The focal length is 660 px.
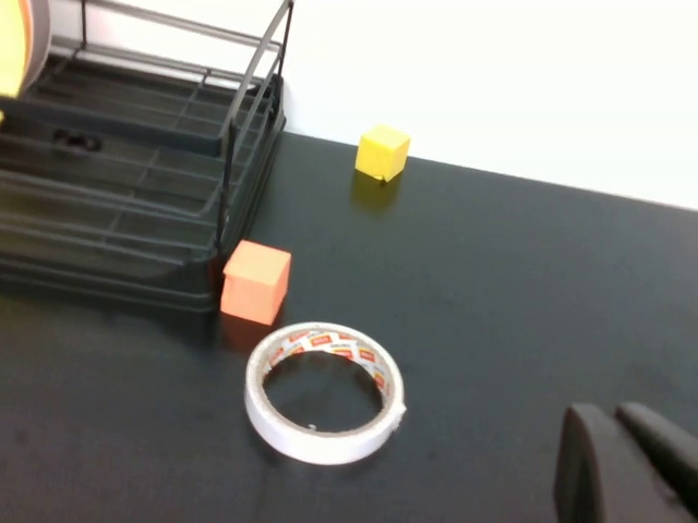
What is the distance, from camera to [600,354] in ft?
1.606

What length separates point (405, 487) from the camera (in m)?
0.376

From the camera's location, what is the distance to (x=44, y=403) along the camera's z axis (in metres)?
0.374

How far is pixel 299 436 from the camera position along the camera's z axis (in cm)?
36.7

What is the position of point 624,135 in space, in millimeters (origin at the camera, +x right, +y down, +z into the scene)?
(275, -140, 661)

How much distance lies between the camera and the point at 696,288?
0.576 metres

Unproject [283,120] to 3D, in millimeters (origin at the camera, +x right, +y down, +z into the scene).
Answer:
(-63, -154, 654)

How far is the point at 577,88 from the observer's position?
2.088 ft

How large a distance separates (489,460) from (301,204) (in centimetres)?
26.7

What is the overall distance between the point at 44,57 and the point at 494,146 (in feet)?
1.368

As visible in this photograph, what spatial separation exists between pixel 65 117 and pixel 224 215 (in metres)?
0.119

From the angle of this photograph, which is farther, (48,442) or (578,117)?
(578,117)

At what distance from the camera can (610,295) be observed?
546mm

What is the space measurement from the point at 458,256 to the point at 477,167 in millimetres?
178

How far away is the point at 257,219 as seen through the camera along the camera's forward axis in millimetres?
535

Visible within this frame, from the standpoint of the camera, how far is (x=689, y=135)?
65.8 cm

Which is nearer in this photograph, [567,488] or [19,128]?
[567,488]

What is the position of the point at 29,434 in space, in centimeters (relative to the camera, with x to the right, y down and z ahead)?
(-17.0, 8.5, 35.9)

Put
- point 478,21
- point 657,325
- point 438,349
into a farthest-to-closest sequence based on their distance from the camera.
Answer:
point 478,21, point 657,325, point 438,349

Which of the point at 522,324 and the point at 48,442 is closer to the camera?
the point at 48,442

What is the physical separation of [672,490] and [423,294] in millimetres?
417

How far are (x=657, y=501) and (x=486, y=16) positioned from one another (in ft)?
1.944

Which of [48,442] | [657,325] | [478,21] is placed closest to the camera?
[48,442]
